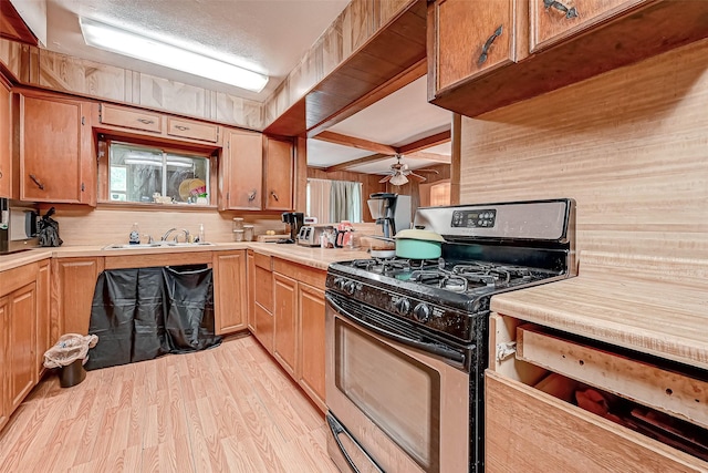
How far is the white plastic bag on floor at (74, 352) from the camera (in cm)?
199.9
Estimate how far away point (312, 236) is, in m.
2.555
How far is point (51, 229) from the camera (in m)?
2.378
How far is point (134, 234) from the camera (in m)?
2.725
